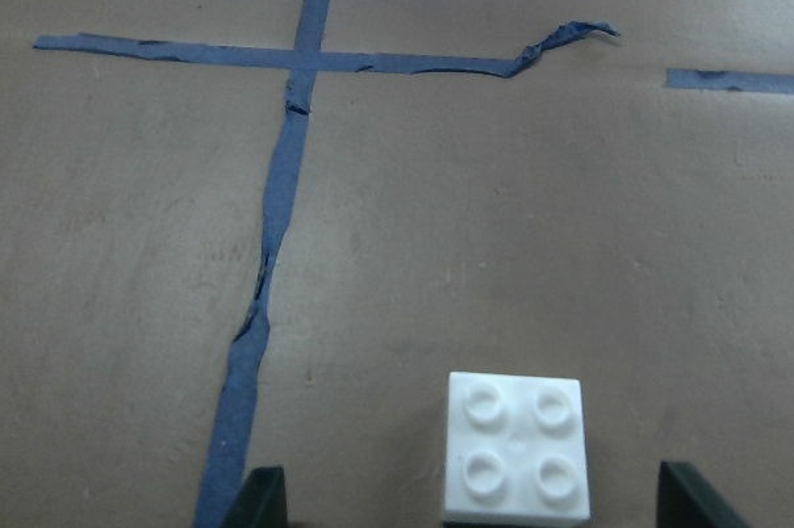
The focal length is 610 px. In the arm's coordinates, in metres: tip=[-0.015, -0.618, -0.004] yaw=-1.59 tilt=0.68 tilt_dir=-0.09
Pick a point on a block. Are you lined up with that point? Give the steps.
Block: pixel (515, 427)
Where the gripper would land if lowered straight down: (468, 479)
Offset right in the image ≈ 0.009 m
Offset up in the image ≈ 0.006 m
Image right, in the arm's axes = (cos(yaw), sin(yaw)) = (cos(-1.59), sin(-1.59)) = (-0.019, -1.000)
Image up, in the arm's axes = (-sin(yaw), cos(yaw)) = (1.000, -0.019)
Move = offset right * image right + offset up * image up = 0.009 * (-0.019, -1.000) + 0.006 * (1.000, -0.019) = (0.006, -0.009) m
New position = tip + move = (-0.015, -0.618) + (0.006, -0.009) = (-0.009, -0.627) m
Length of the move = sqrt(0.006^2 + (-0.009)^2) = 0.011 m
Lined up (within 0.02 m)? 0.011 < 0.02, so yes
